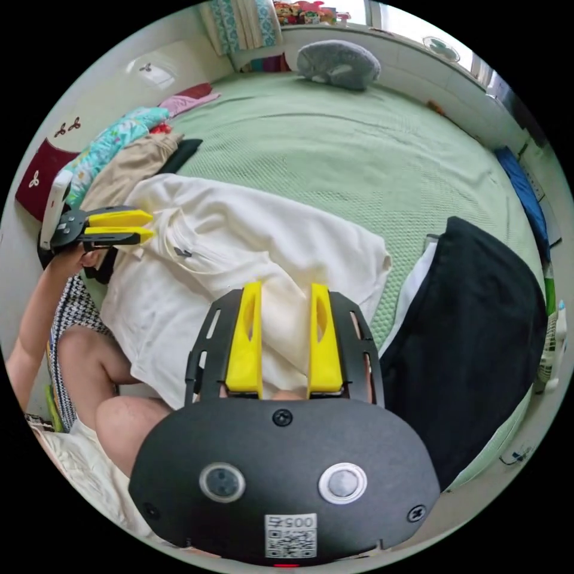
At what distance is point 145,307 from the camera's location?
0.229 m

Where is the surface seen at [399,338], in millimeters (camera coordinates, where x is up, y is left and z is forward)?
(-54, -126, 164)

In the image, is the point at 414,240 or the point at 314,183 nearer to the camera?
the point at 414,240

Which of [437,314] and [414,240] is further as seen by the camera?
[414,240]

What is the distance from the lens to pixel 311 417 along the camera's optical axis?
0.044 metres

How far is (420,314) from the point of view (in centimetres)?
15.0

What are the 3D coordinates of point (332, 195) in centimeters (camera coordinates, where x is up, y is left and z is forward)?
(16.0, -7.3, 25.2)

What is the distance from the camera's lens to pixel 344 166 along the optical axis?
261 mm

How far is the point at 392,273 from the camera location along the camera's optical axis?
20.5cm

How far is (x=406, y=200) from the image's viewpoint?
0.231 metres

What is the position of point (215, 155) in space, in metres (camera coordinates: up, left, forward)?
(0.332, 0.181, 0.308)

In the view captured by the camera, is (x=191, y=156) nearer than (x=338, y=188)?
No

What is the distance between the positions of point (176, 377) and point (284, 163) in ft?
1.406

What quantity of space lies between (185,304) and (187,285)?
0.028 m

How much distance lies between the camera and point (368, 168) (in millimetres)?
255

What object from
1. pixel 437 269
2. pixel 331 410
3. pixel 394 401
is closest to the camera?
pixel 331 410

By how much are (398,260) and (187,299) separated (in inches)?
12.35

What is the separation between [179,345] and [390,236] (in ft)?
1.175

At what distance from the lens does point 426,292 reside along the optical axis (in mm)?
154

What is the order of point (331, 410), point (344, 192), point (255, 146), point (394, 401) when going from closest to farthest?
point (331, 410)
point (394, 401)
point (344, 192)
point (255, 146)

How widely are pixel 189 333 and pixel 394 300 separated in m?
0.290

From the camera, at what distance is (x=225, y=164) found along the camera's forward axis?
29.3cm
